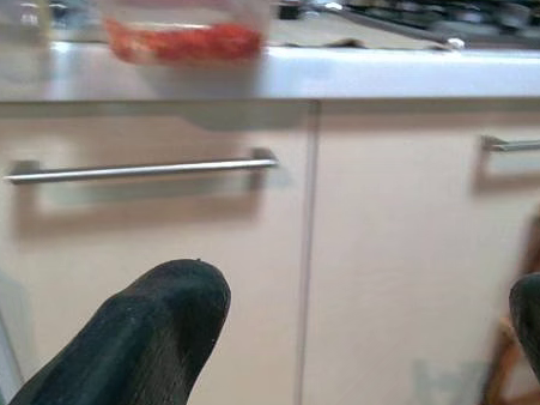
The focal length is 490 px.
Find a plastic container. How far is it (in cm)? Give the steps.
Pixel: (200, 24)
Edges: (98, 8), (273, 8)
Span in the image = 273 − 98 = 175 px
True span ≈ 11.7 cm
Depth = focal length × true span ÷ span in the image = 490 × 11.7 ÷ 175 = 32.8 cm
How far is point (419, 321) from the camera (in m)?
0.658
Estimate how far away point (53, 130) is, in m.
0.376
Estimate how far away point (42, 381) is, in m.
0.061
